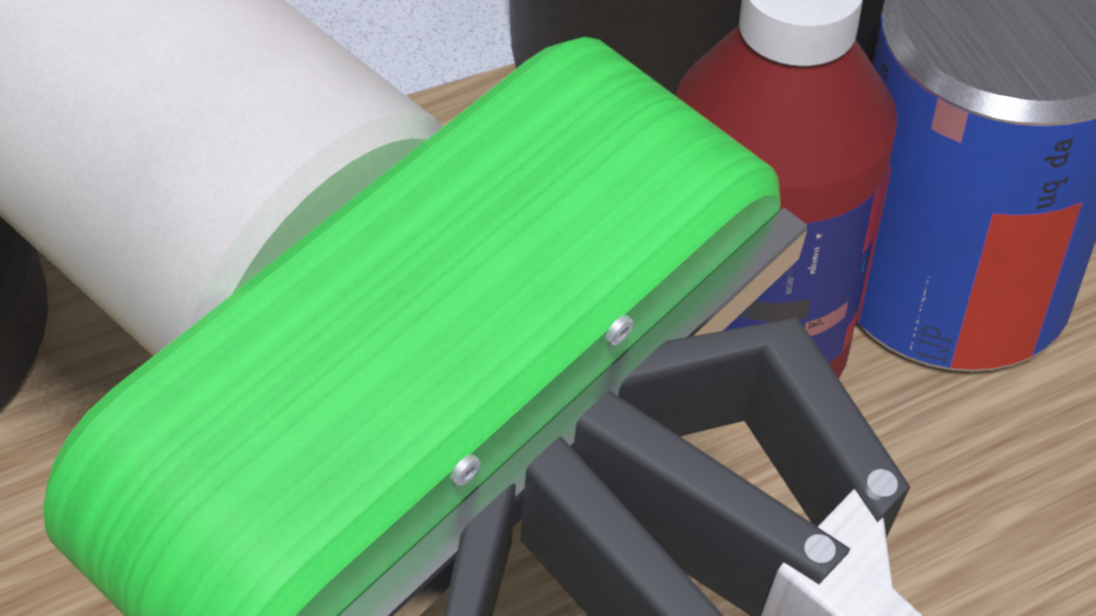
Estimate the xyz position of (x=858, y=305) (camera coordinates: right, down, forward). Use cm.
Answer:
(9.0, -0.1, 54.4)

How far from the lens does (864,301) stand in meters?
0.563

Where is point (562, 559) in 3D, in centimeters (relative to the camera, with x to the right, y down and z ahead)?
(0.2, 3.9, 28.8)

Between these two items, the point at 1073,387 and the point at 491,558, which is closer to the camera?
the point at 491,558

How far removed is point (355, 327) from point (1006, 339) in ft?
1.033

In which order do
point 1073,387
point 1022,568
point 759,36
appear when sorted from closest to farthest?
point 759,36
point 1022,568
point 1073,387

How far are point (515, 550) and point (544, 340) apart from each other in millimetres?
248

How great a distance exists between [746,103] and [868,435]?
208 millimetres

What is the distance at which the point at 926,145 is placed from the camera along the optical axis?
19.82 inches

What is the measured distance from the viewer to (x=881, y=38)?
0.509m

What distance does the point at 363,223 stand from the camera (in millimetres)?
291

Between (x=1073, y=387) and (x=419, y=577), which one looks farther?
(x=1073, y=387)

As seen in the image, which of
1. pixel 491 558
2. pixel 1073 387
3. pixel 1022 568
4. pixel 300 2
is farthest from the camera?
pixel 300 2

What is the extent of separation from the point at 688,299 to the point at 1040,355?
0.294 m

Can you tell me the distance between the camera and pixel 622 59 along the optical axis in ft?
1.048

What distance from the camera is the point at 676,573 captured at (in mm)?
270

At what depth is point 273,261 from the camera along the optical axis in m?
0.290

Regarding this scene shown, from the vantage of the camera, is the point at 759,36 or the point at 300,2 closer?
the point at 759,36

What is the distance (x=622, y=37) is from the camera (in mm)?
573

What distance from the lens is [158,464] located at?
26.8cm

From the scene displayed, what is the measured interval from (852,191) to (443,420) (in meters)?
0.241

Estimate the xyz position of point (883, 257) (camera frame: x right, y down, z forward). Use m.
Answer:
(0.098, -0.015, 0.544)

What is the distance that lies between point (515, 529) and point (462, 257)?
24.7 centimetres
